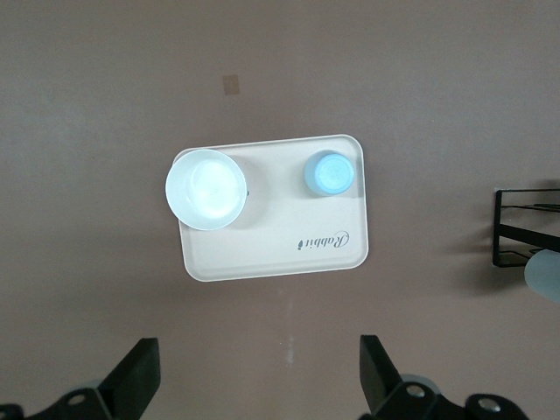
Q: What's the distance from my viewpoint to the tray at 258,249 in cm? Roughly is fine.
A: 57
Q: Where along the depth axis is the surface at 465,207, counting from the camera in cm? Roughly is fine.
A: 56
Q: Let me know the depth of the surface at 109,302. Give it in cm. Roughly is fine.
A: 58
Q: Let me know whether the surface at 315,28 is farther from the camera than 28 centimetres. (yes/no)
A: Yes.
Q: What distance is the surface at 272,381 from the camera at in cm? Roughly is fine.
A: 60
Q: what is distance between the surface at 465,207 and the surface at 223,372
Give it in cm. Roughly is fine.
A: 51
